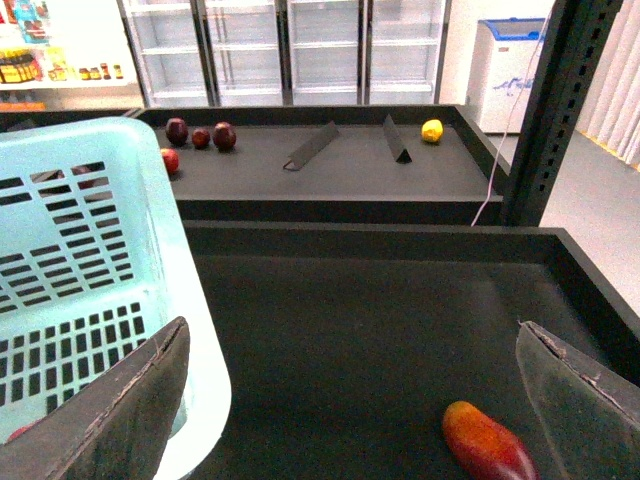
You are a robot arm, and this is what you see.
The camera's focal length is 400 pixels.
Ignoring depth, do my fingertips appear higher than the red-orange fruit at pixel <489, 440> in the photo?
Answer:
Yes.
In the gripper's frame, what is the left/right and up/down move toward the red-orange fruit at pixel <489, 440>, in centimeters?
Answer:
Move the gripper 17.7 centimeters to the right and 33.4 centimeters down.
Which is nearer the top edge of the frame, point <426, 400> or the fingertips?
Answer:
The fingertips are closer to the top edge than point <426, 400>.
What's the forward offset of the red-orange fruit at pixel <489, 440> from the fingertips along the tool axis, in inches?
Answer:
Something like 7.6 inches.
